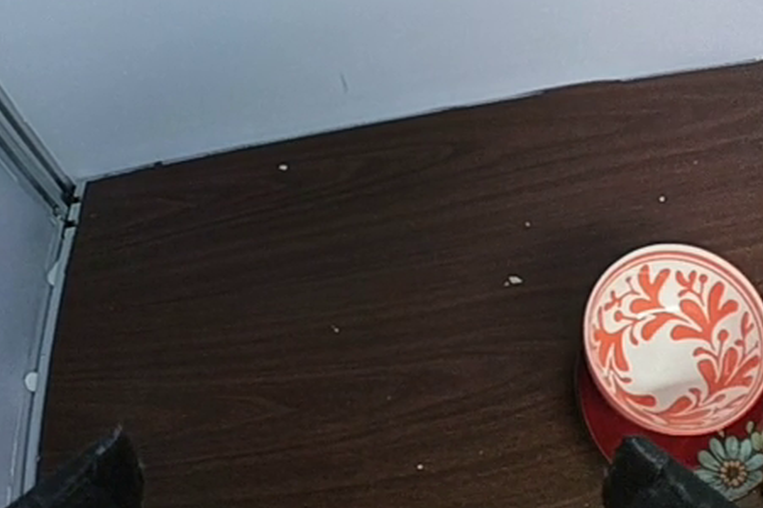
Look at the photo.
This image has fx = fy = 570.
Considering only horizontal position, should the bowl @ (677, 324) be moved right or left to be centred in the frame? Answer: left
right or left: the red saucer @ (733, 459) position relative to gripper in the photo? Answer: right
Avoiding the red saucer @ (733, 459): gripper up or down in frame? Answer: up
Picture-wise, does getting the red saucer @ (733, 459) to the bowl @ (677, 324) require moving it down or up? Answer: up
